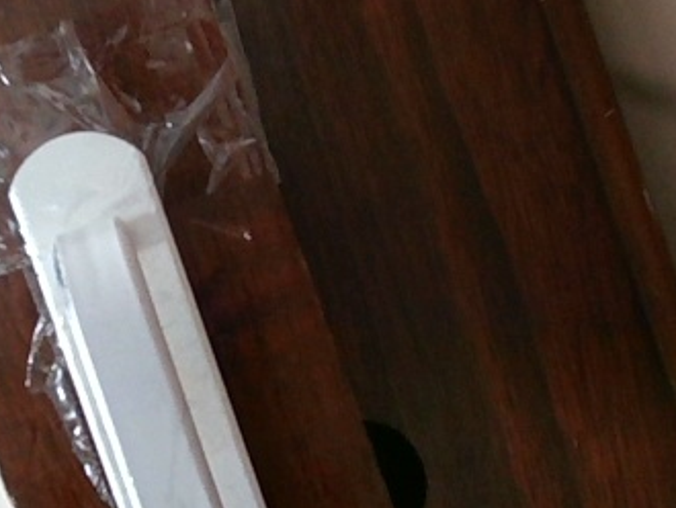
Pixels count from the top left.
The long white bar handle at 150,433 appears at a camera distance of 5 in.
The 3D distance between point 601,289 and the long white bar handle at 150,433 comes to 6 in.
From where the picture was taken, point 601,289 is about 10 in away.
